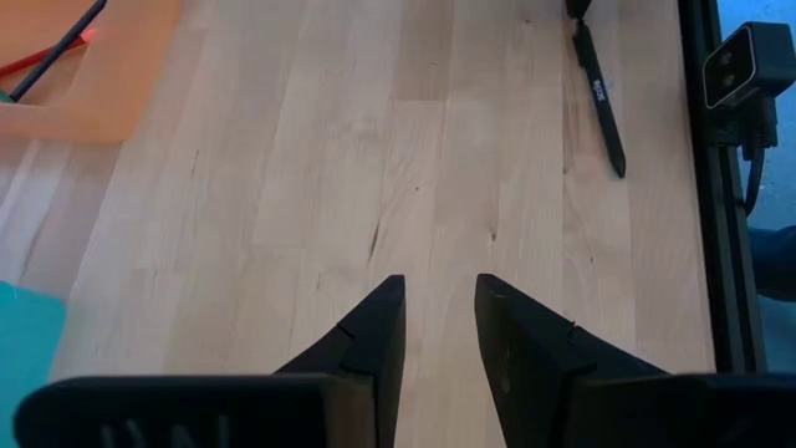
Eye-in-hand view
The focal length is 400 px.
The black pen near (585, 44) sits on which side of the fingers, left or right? right
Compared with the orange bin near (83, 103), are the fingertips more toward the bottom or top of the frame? bottom
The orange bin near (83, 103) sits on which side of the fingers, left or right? left
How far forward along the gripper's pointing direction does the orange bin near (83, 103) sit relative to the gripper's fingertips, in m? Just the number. 0.226
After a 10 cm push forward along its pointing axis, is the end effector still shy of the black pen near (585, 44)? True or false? true
